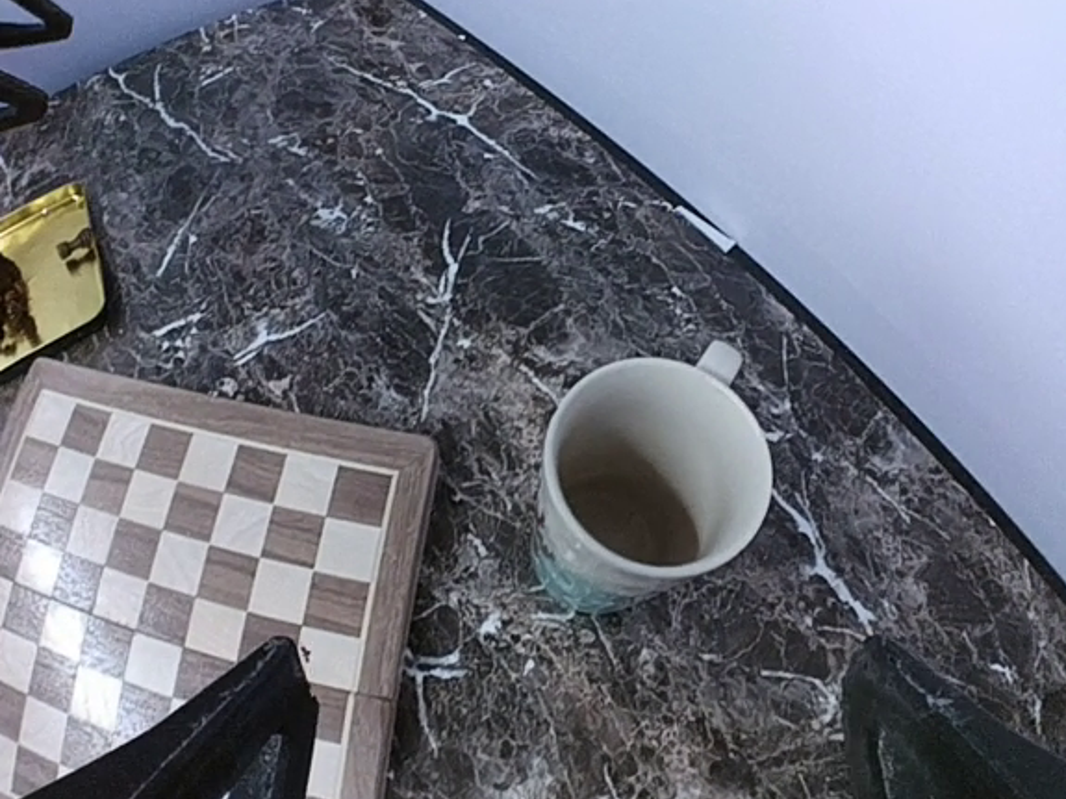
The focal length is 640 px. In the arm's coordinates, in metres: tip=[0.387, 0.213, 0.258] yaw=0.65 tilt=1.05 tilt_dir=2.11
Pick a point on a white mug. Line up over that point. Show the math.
White mug: at (657, 453)
Where the gripper would land: (492, 719)
Offset right in the image ≈ 0.068 m
Offset up in the image ≈ 0.122 m
Image right, in the arm's axes = (cos(yaw), sin(yaw)) = (cos(0.65), sin(0.65)) = (0.796, 0.605)
Image up, in the arm's axes = (-sin(yaw), cos(yaw)) = (-0.605, 0.796)
Move = offset right × image right + offset up × image up = 0.068 × (0.796, 0.605) + 0.122 × (-0.605, 0.796) = (-0.020, 0.138) m
New position = tip + move = (0.387, 0.213) + (-0.020, 0.138) = (0.367, 0.351) m
Length of the move = √((-0.020)² + 0.138²) = 0.139 m
Lined up before moving (within 0.02 m)? 0.139 ≥ 0.02, so no
